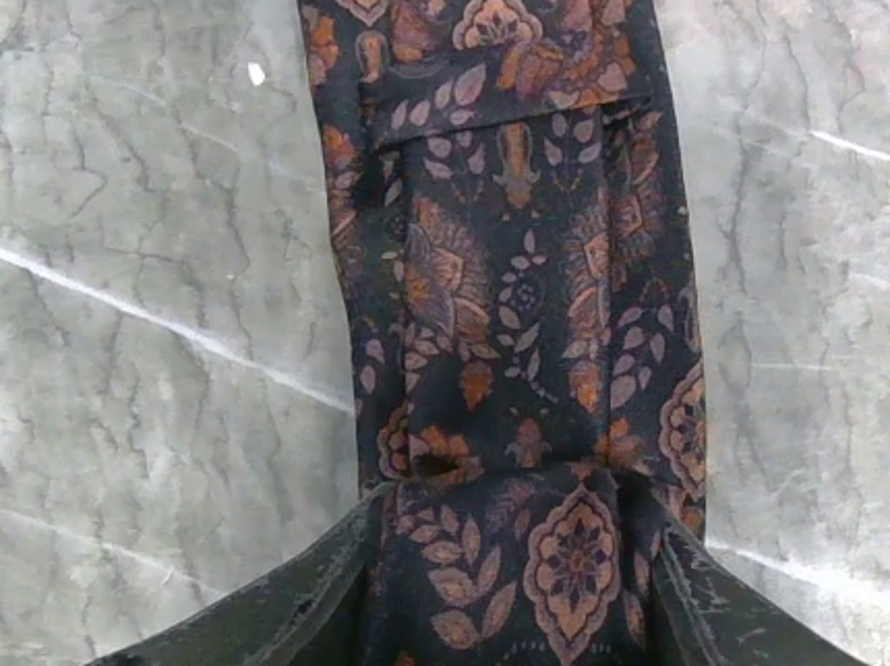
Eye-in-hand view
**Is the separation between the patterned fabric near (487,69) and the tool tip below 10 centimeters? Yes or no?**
Yes

